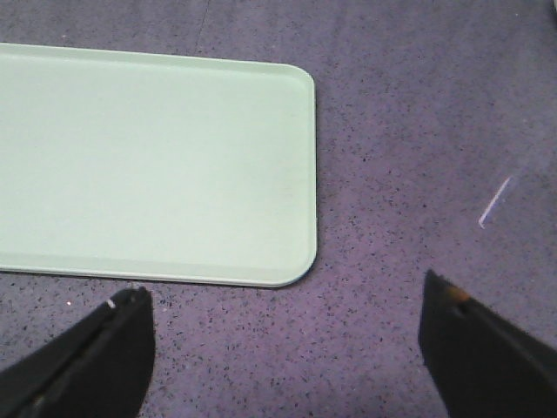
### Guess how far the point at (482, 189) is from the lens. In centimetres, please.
38.7 centimetres

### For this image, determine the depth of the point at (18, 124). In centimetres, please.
39.3 centimetres

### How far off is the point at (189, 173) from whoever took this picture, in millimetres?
374 millimetres

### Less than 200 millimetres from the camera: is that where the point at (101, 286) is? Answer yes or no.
no

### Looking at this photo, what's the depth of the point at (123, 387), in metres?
0.097 metres

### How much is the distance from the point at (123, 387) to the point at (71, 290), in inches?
9.5 inches

